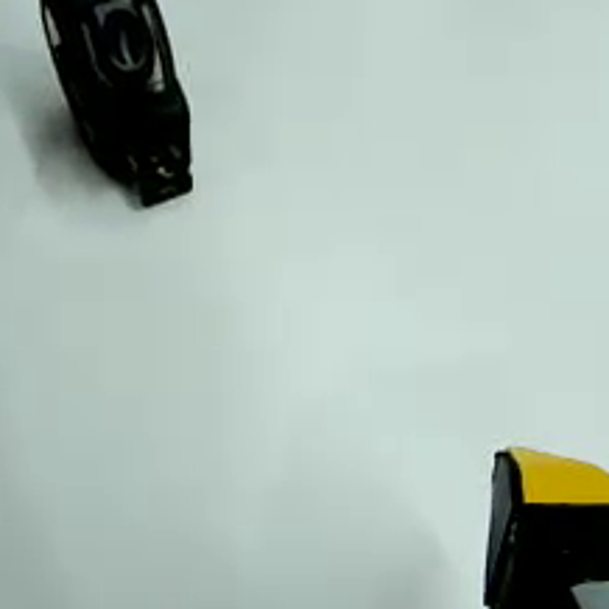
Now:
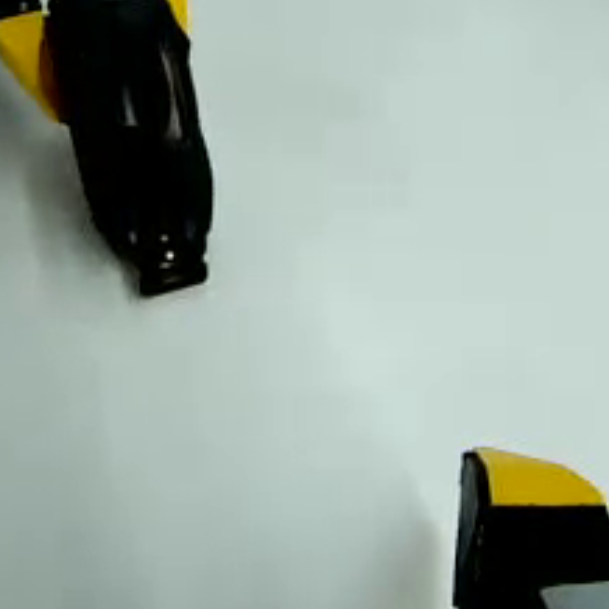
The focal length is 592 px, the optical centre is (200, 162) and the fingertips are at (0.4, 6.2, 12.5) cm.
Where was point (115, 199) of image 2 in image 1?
[115, 135]
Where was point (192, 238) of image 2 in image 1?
[179, 160]
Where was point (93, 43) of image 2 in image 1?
[85, 12]
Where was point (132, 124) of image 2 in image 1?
[129, 68]
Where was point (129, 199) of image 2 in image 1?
[127, 133]
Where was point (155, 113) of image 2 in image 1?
[141, 60]
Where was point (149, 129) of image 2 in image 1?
[137, 76]
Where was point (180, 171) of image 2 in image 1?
[163, 109]
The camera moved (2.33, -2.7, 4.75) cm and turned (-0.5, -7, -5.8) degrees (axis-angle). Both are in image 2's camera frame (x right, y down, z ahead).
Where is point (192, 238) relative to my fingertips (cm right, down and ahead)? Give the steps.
Match in image 1: (179, 160)
Lens distortion: small
Corrected for the turn = (179, 160) rotated by (0.5, 7, 5.8) degrees = (252, 156)
Parallax in y = 156 − 238 = -82 px
Pixels from centre = 156 − 162 = -6 px
Depth = (focal length × move down − pixels from centre × move ahead) ÷ parallax = (592 × (-2.7) − (-6) × 4.75) ÷ (-82) = (-1598.4 − (-28.5)) ÷ (-82) = -1569.9 ÷ (-82) = 19.1 cm
Right of the camera = (x − centre x) × depth ÷ focal length = (192 − 200) × 19.1 ÷ 592 = -0.3 cm
Down from the camera = (y − centre y) × depth ÷ focal length = (238 − 162) × 19.1 ÷ 592 = 2.5 cm
From the fingertips = (right, down, depth) − fingertips = (-0.3, 2.5, 19.1) − (0.4, 6.2, 12.5) = (-0.7, -3.7, 6.6) cm
Between the fingers? no
